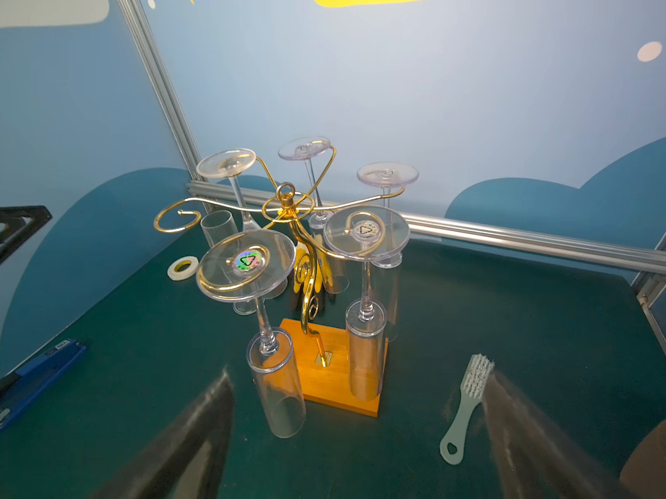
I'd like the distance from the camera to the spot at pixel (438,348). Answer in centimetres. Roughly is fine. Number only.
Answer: 51
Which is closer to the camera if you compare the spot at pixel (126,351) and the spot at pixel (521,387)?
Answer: spot at pixel (521,387)
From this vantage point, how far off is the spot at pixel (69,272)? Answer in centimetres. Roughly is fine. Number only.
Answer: 71
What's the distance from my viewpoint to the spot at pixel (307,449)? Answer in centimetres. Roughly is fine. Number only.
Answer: 43
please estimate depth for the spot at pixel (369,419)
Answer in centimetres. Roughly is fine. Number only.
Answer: 45
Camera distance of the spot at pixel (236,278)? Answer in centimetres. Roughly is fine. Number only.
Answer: 21
